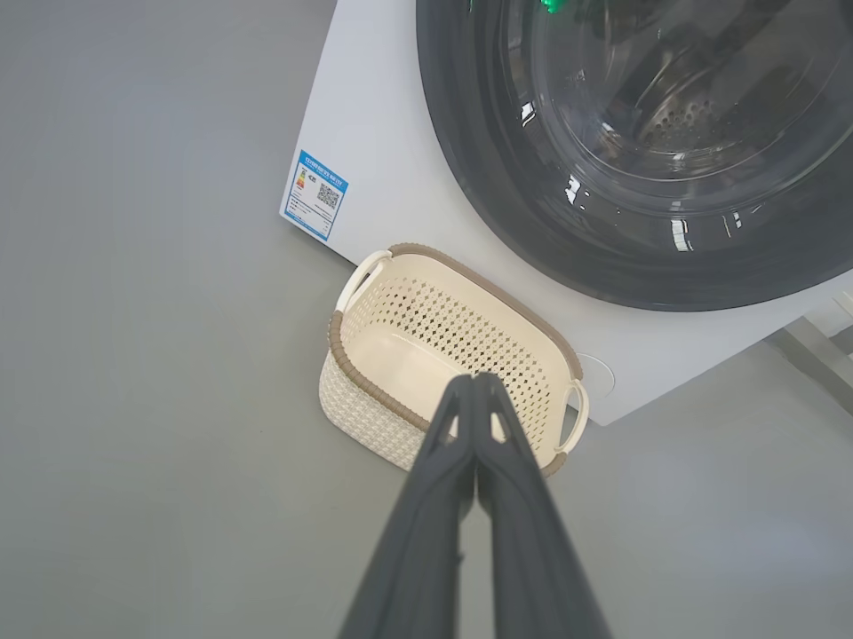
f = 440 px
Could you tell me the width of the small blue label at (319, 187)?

6.6 cm.

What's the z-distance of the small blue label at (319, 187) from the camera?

51.0 cm.

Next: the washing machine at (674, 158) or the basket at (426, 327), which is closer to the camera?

The washing machine.

